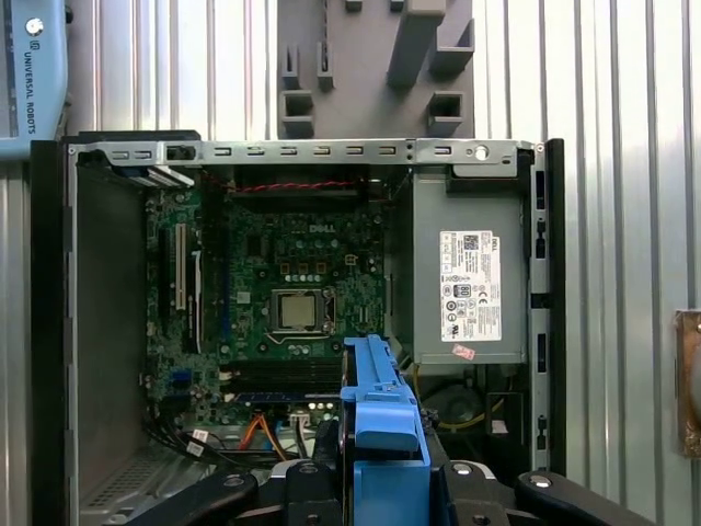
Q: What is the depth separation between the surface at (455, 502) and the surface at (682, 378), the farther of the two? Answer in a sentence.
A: Subtracting the depth of the surface at (455, 502) from that of the surface at (682, 378) gives 0.361m.
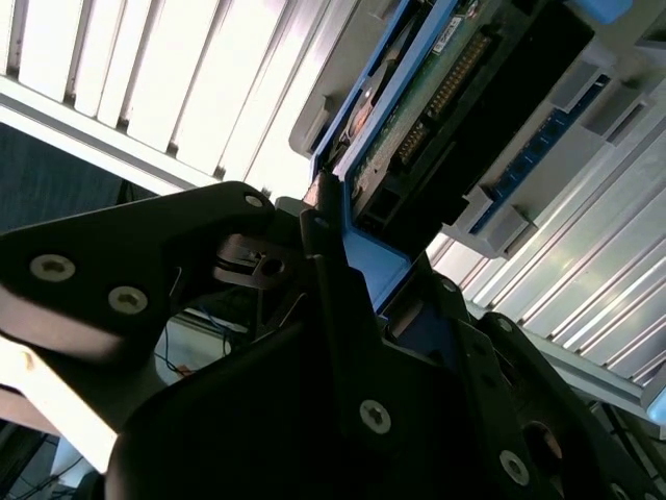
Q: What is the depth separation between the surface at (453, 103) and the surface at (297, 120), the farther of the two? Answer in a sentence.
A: Subtracting the depth of the surface at (453, 103) from that of the surface at (297, 120) gives 0.204m.
